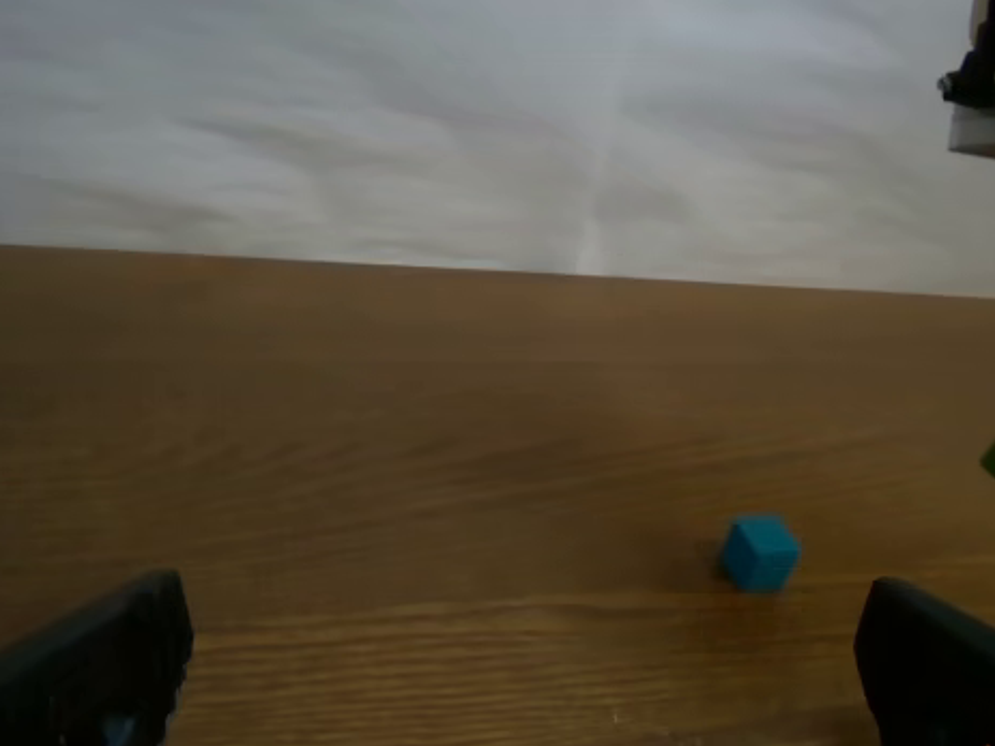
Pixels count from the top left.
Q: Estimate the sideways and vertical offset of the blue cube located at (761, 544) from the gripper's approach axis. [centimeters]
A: Right: 11.1 centimeters, down: 16.5 centimeters
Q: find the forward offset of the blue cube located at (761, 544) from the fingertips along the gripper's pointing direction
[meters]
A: 0.210 meters
